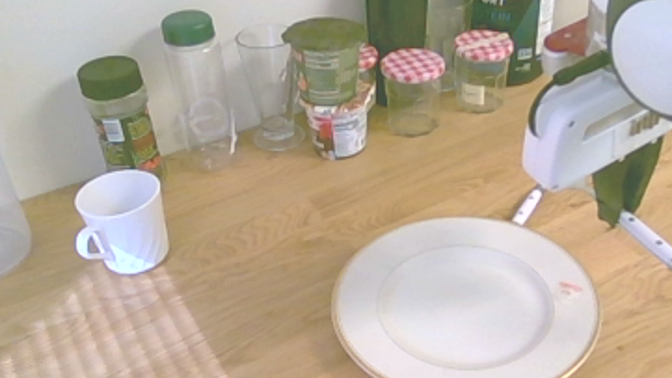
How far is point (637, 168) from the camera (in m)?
0.607
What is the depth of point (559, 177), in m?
0.536
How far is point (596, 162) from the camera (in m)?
0.550
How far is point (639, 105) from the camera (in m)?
0.539
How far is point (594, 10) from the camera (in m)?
0.495
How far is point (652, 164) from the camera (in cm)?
61.0
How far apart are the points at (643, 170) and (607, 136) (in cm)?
8.8
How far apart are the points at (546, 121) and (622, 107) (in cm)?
6.4
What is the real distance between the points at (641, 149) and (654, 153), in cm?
1.7
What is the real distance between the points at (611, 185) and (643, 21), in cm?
25.1
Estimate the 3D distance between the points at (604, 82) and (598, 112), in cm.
2.2
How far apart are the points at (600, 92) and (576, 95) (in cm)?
1.7
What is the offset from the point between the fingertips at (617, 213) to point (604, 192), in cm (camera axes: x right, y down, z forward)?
-2.0, -1.8, -3.0
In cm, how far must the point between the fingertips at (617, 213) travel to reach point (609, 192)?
4.7
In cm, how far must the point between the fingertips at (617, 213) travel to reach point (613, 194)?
4.9
